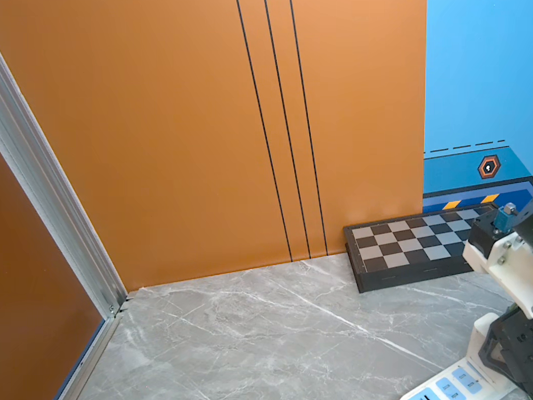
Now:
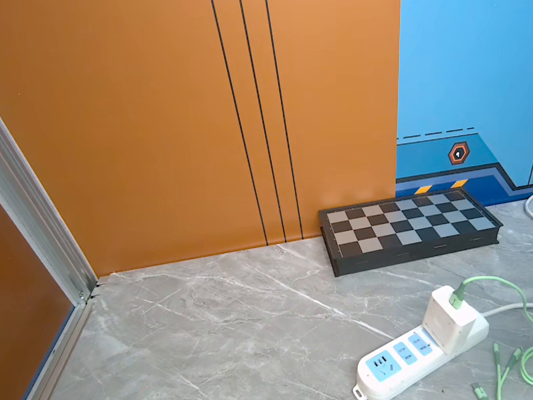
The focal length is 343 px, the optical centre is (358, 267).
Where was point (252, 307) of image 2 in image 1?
[273, 322]
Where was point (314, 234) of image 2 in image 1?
[338, 251]
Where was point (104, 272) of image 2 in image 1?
[134, 286]
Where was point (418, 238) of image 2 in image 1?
[446, 254]
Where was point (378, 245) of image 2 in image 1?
[404, 260]
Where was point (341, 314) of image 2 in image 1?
[364, 331]
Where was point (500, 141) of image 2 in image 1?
[532, 154]
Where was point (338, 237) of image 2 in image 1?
[363, 252]
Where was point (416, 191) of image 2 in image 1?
[445, 206]
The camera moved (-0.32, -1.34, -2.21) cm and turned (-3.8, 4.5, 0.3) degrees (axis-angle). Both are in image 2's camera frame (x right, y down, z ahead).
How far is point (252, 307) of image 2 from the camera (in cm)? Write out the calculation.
Same point in image 1: (273, 322)
Lens distortion: small
Without the rotation = (273, 322) rotated by (3.8, -4.5, -0.3) degrees = (245, 300)
Disparity in x = 245 − 252 = -7 px, too small to triangulate
Depth by eye ≈ 53.9 cm
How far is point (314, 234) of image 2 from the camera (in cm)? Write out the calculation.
Same point in image 1: (338, 251)
Lens distortion: small
Without the rotation = (338, 251) rotated by (3.8, -4.5, -0.3) degrees = (310, 228)
Disparity in y = 228 − 234 = -6 px, too small to triangulate
Depth by eye ≈ 71.2 cm
